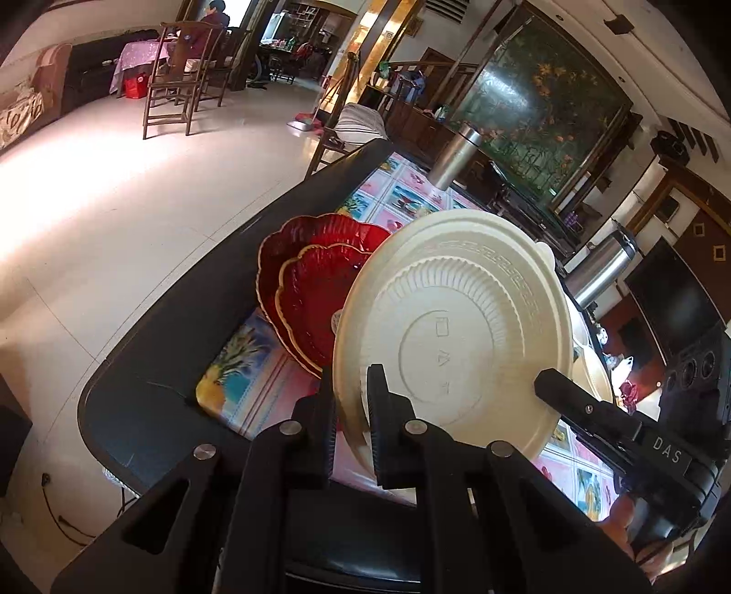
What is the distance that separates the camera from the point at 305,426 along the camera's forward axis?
0.079 meters

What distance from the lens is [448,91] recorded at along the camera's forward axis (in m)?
2.451

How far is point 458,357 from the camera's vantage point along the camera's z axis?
165 millimetres

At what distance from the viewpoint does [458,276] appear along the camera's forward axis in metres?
0.159

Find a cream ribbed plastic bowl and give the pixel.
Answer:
(457, 338)

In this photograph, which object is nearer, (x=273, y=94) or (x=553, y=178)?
(x=553, y=178)

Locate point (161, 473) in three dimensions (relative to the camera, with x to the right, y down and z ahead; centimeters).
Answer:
(-11.3, 10.4, 11.5)

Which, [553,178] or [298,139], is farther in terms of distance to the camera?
[553,178]

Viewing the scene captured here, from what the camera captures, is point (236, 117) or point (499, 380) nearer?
point (499, 380)

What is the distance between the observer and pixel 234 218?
4.463 feet

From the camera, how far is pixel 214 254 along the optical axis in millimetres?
238

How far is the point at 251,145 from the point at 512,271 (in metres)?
2.391

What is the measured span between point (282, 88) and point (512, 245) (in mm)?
5269

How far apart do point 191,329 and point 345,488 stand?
0.158 meters

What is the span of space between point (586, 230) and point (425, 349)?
4.085m

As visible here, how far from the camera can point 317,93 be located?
4299 mm

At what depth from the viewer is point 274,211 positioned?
31.6 cm

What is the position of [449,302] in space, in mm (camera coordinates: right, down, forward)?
(60, 2, 164)
